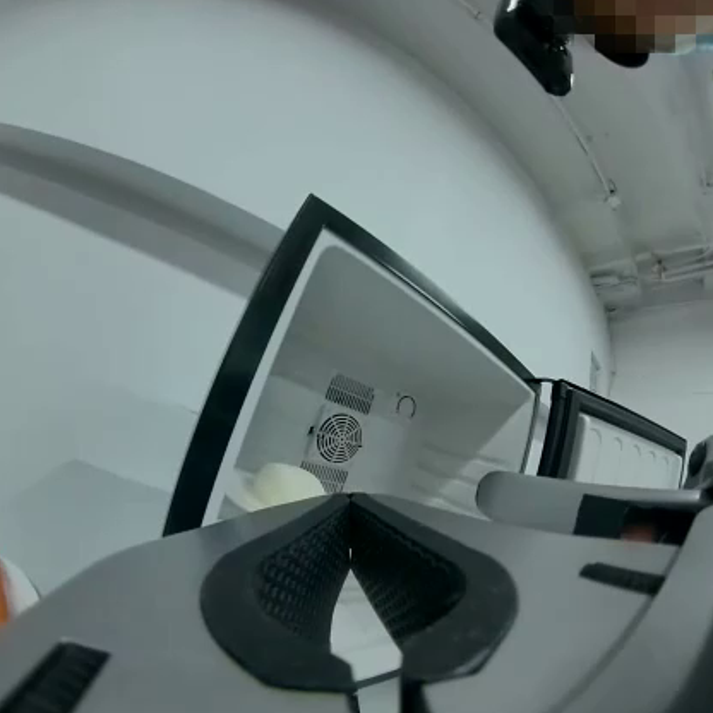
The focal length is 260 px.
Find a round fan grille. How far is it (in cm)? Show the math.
Pixel: (340, 434)
Endpoints: (338, 413), (338, 461)
Apparent size = 461 − 413 = 48 px
True size ≈ 7.9 cm
Depth = focal length × true size / apparent size = 260 × 7.9 / 48 = 42.8 cm
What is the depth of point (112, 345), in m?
0.52
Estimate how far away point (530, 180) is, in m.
1.34
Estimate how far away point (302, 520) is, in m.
0.08
